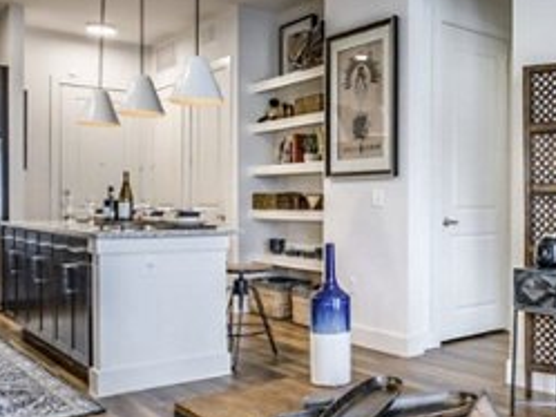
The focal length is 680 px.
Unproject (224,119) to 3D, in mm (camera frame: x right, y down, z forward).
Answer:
(-491, -897, 7202)

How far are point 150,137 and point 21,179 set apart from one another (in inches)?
64.1

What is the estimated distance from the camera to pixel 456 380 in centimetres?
401

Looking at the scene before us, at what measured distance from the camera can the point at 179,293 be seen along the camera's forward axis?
4.35m

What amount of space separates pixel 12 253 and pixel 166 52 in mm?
3311

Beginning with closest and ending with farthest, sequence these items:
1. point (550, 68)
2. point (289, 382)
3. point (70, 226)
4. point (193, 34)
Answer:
point (289, 382)
point (550, 68)
point (70, 226)
point (193, 34)

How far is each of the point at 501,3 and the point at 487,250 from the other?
2.02 meters

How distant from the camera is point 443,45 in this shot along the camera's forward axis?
4.93m

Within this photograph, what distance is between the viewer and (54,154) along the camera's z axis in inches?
320

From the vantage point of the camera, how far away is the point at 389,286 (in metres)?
4.90

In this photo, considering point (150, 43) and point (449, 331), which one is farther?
point (150, 43)

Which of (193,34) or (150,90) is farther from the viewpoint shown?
(193,34)

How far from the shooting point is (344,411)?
1.96 m

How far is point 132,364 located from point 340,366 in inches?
83.4

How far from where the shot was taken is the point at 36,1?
280 inches

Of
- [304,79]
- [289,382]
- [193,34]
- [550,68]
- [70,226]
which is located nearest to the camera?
[289,382]

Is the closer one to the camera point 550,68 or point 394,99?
point 550,68

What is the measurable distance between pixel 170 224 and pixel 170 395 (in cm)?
124

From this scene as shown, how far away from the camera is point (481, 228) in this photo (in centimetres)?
516

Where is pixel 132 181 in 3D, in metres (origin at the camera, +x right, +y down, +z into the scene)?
(-1.63, -0.31, 8.67)

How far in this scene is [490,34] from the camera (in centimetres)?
523

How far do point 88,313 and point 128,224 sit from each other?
932 millimetres

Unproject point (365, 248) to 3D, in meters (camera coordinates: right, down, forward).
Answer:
(0.66, 0.30, 5.14)
